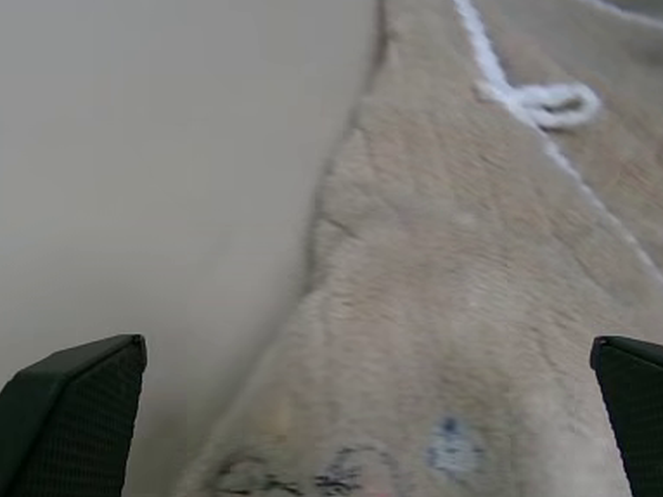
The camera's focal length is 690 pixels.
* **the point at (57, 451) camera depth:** 2.7 inches
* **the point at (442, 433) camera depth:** 5.4 inches
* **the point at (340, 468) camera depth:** 5.1 inches
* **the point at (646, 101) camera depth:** 10.4 inches
